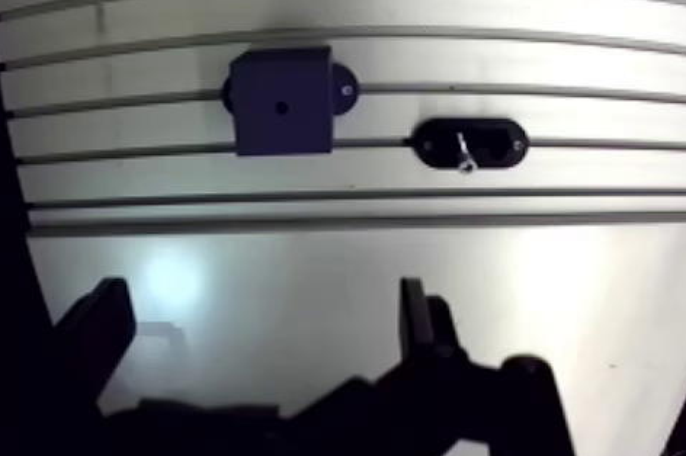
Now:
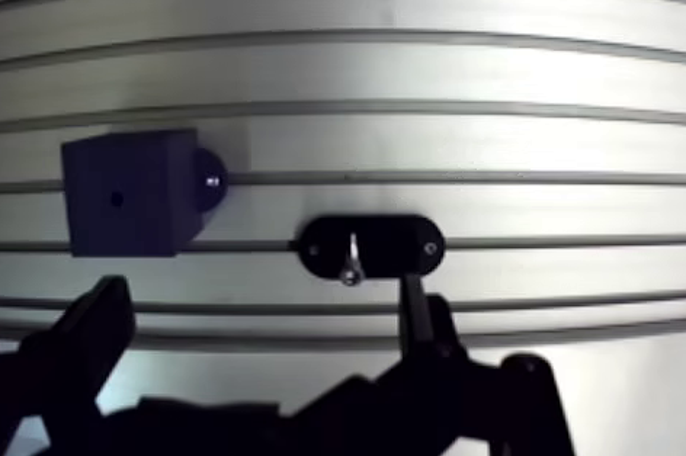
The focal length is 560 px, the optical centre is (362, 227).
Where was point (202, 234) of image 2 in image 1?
[333, 133]
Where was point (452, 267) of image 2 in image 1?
[533, 160]
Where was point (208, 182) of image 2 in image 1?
[343, 91]
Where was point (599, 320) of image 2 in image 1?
[639, 207]
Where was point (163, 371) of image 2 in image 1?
[289, 252]
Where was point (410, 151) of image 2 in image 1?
[503, 69]
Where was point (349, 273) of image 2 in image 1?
[464, 164]
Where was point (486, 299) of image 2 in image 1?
[556, 187]
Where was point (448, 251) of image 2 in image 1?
[531, 148]
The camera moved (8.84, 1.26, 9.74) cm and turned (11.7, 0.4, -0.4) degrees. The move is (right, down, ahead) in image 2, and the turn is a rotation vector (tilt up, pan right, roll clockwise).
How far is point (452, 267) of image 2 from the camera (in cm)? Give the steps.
In image 1: (533, 160)
Lens distortion: too large to triangulate
Estimated depth ≈ 41.2 cm
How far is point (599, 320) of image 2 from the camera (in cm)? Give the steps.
In image 1: (639, 207)
Lens distortion: too large to triangulate
Estimated depth ≈ 42.8 cm
